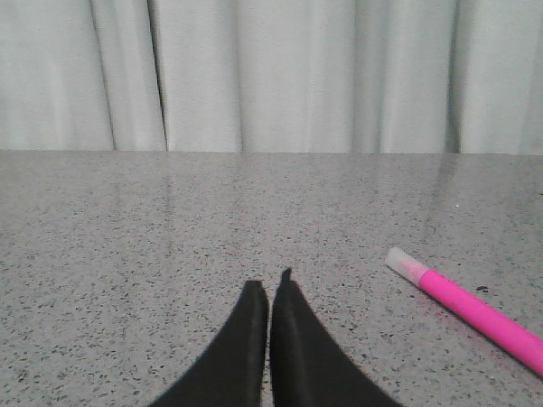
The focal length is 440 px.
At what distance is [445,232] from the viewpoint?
396mm

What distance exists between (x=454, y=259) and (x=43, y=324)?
0.959ft

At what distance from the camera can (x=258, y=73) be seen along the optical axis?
24.12 inches

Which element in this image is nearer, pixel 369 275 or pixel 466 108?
pixel 369 275

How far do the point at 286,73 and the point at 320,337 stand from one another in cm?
56.3

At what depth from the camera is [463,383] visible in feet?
0.765

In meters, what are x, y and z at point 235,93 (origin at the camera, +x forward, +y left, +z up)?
(0.605, 0.050, 0.151)

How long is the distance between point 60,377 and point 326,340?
0.201 metres

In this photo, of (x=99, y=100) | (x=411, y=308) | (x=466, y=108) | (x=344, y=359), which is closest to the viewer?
(x=344, y=359)

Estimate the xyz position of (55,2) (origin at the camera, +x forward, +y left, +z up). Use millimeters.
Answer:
(522, 255, 238)

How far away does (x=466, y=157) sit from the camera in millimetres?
614

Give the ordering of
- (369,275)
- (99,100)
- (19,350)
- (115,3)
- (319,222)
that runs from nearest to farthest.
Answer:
1. (19,350)
2. (369,275)
3. (319,222)
4. (115,3)
5. (99,100)

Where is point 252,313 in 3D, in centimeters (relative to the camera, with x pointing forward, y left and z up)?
(9.4, 0.4, -2.3)

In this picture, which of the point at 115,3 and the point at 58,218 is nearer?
the point at 58,218

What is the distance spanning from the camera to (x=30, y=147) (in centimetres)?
60.7

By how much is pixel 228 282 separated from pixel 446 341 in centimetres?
14.5

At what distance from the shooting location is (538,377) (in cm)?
23.6

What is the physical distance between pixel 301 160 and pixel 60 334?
0.388m

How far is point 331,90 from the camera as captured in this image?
58.4 cm

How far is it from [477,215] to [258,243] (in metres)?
0.218

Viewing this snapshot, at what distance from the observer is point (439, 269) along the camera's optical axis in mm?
339

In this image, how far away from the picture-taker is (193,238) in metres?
0.382

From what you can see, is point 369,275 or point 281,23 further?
point 281,23
